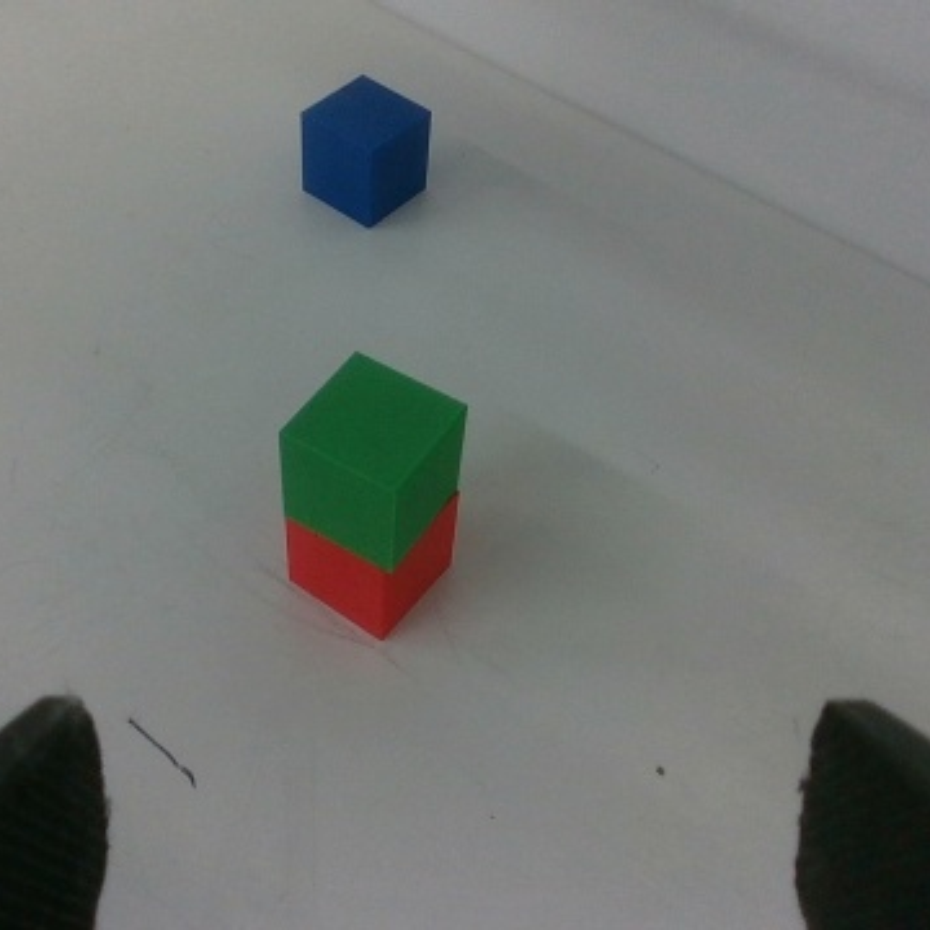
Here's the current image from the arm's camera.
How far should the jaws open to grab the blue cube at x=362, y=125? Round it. 8 cm.
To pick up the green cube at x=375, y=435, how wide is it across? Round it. 7 cm.
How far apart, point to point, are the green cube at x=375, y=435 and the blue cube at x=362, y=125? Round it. 27 cm.
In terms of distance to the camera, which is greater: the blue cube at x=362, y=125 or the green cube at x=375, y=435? The blue cube.
